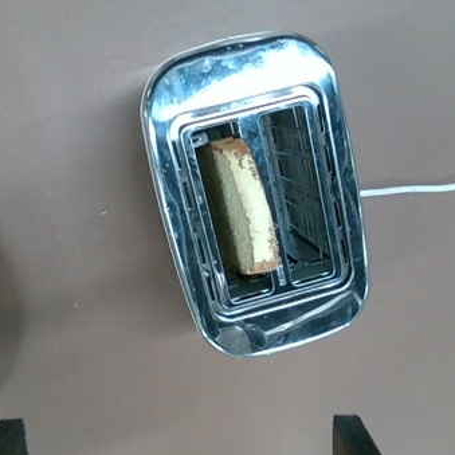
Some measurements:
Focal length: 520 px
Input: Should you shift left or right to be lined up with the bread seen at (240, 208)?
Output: That's right.
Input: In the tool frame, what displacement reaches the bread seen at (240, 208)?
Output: It's 1.2 in to the right, 2.2 in up and 8.2 in forward in the gripper's frame.
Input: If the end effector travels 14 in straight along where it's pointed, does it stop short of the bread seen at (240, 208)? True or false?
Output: False.
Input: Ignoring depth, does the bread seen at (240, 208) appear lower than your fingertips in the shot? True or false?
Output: False.
